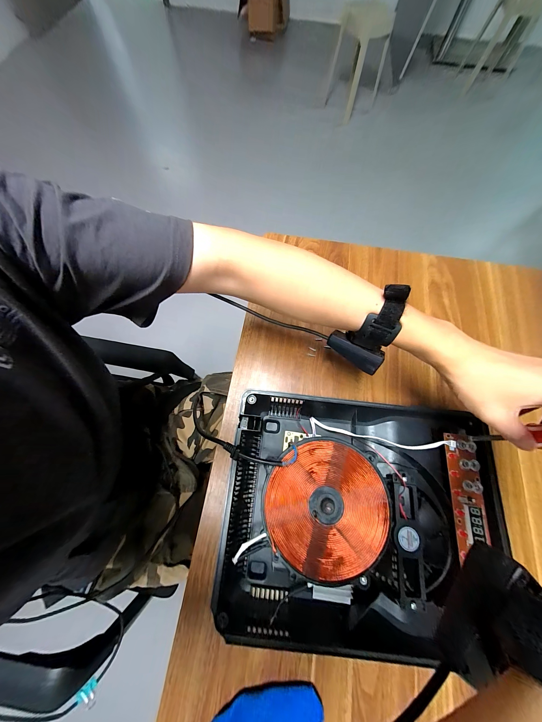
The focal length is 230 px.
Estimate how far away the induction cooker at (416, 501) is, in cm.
29.9
